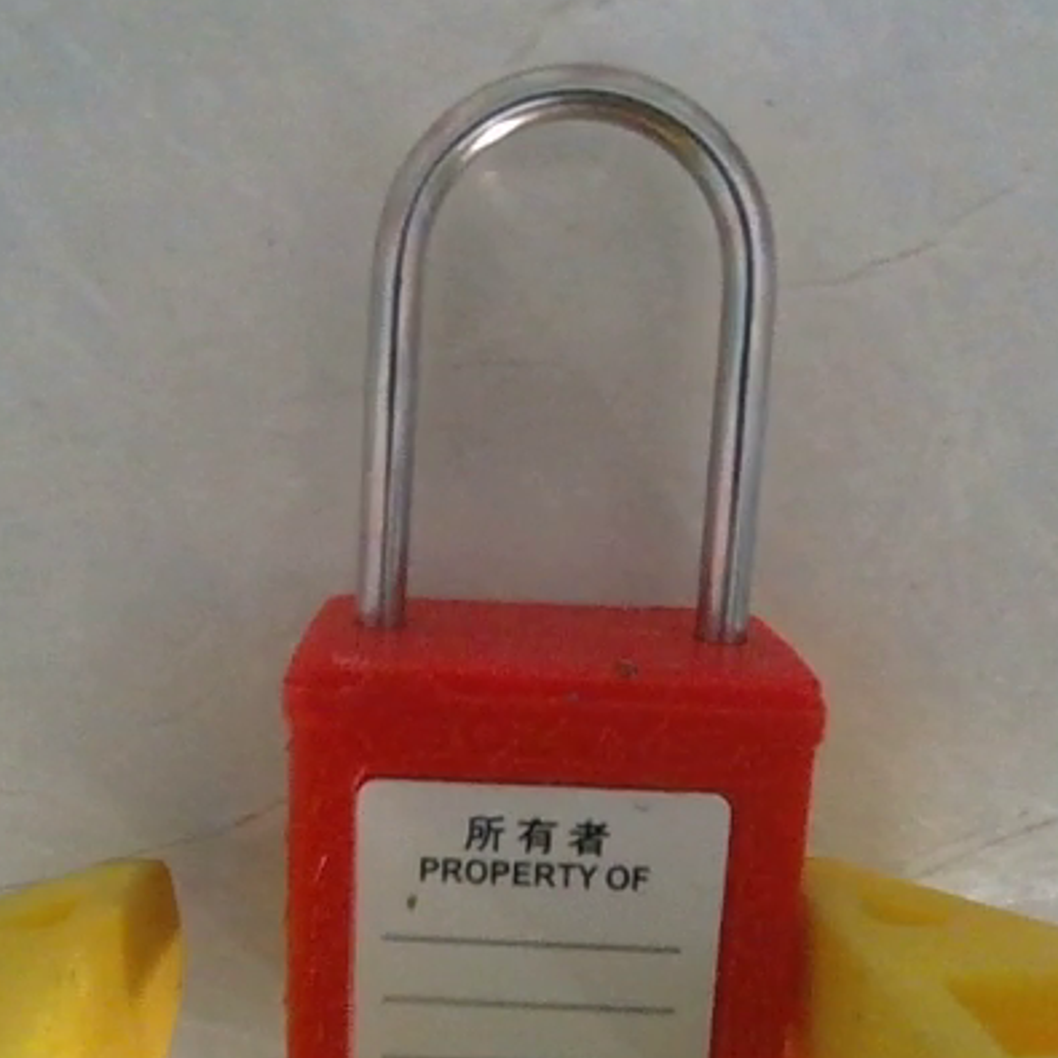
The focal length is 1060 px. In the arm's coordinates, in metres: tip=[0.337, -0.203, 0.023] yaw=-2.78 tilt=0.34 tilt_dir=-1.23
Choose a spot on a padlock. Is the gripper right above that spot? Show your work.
Padlock: at (553, 796)
Spot straight below the gripper: (465, 915)
Gap right in the picture: about 0.006 m
Gap up in the picture: about 0.018 m
Picture right, in the arm's axes = (cos(yaw), sin(yaw)) = (cos(-2.78), sin(-2.78)) = (-0.935, -0.354)
Picture up, in the arm's axes = (-sin(yaw), cos(yaw)) = (0.354, -0.935)
Move = gap right * picture right + gap up * picture up = 0.006 * (-0.935, -0.354) + 0.018 * (0.354, -0.935) = (0.001, -0.019) m
New position = tip + move = (0.337, -0.203) + (0.001, -0.019) = (0.338, -0.222) m
Length of the move = sqrt(0.001^2 + (-0.019)^2) = 0.019 m
Lined up (within 0.02 m)? 0.019 < 0.02, so yes
